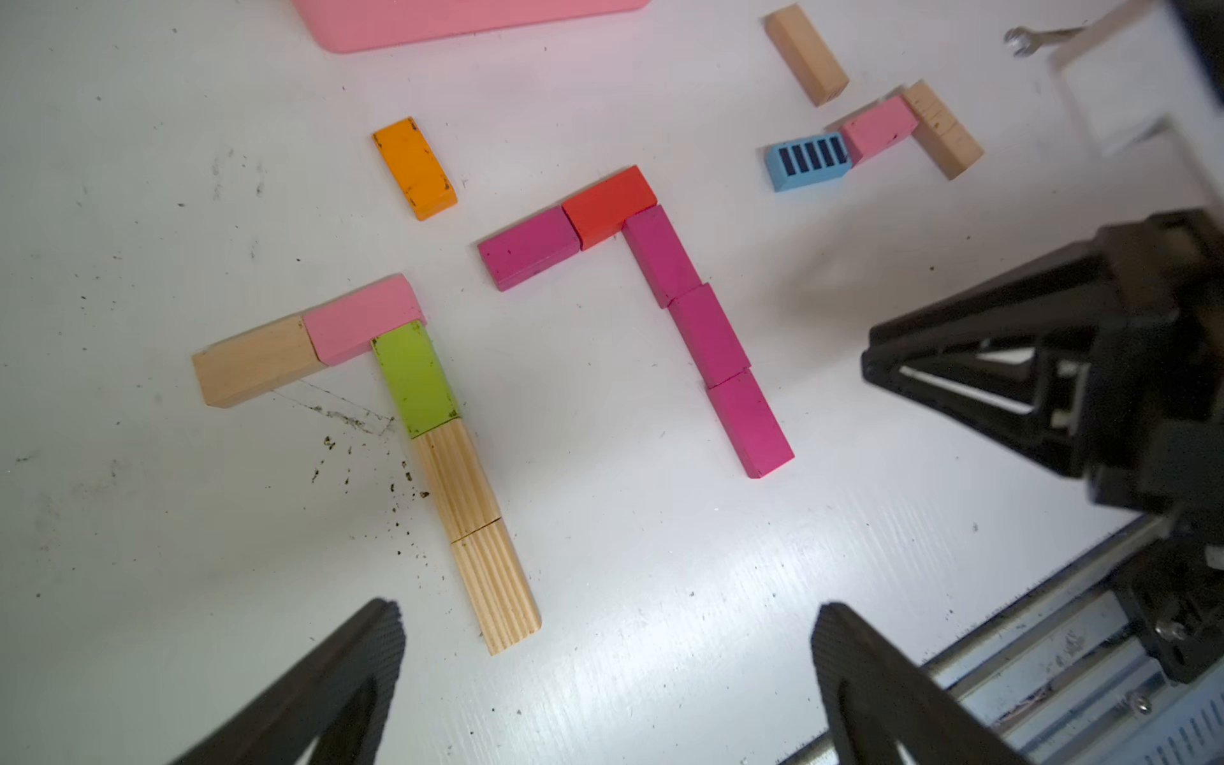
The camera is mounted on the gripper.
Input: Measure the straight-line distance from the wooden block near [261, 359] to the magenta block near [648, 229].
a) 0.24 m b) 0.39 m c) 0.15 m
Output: a
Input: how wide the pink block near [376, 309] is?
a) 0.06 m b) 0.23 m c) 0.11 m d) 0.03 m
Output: d
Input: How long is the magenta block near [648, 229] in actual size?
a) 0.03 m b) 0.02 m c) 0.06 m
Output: c
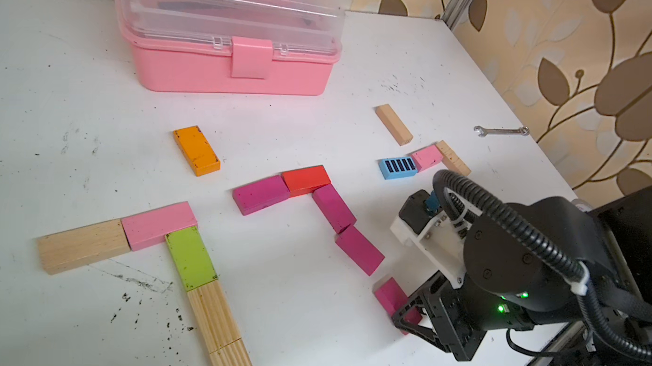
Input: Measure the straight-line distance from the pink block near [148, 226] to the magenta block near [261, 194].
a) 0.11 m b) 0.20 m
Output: a
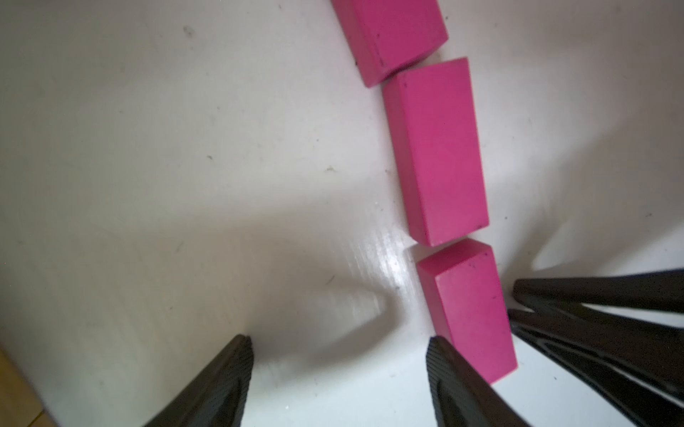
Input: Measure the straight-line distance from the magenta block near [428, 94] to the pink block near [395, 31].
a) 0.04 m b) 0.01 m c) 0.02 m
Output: c
